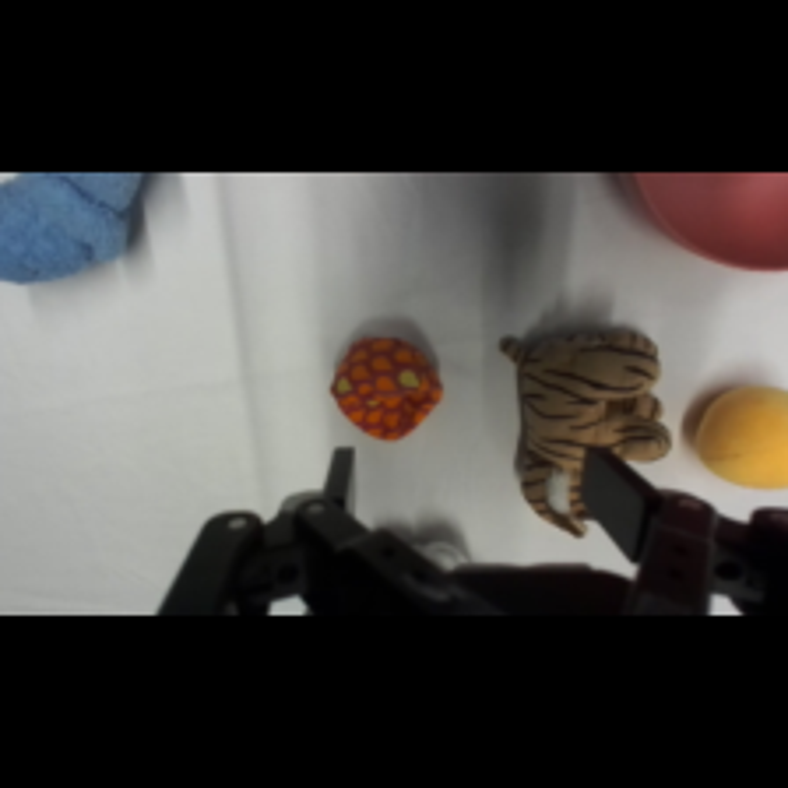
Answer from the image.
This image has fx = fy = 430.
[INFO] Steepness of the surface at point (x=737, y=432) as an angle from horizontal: 55 degrees
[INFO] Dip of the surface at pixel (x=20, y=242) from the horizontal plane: 27 degrees
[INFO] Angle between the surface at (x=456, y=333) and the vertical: 90 degrees
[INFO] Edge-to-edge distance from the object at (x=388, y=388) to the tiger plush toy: 45 mm
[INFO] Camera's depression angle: 72 degrees
